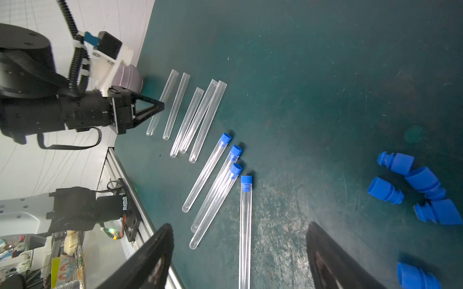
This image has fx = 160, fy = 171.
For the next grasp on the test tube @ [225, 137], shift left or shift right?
Left
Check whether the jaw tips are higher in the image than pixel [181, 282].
Yes
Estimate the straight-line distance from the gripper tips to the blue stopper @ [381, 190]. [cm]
Roughly 12.8 centimeters
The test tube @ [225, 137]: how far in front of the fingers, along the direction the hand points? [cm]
Roughly 17.1 centimeters
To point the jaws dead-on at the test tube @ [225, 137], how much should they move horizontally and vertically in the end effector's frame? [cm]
1.9 centimeters to the left; 2.4 centimeters down
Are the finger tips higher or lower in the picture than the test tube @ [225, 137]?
Lower
